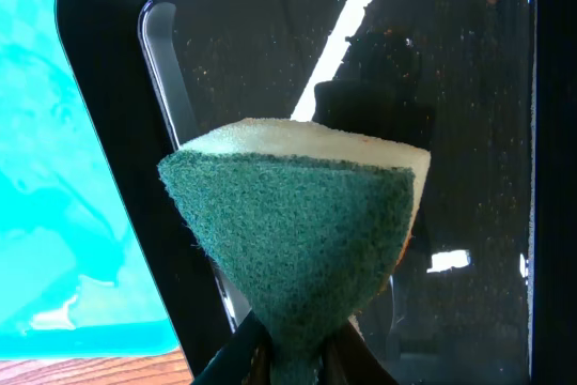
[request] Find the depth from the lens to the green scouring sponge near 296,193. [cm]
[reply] 6.8 cm.
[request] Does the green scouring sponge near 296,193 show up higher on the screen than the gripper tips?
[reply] Yes.
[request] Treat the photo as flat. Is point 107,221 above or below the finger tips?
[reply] Above.
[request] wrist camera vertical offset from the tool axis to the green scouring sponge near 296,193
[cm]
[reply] Up: 4.3 cm.
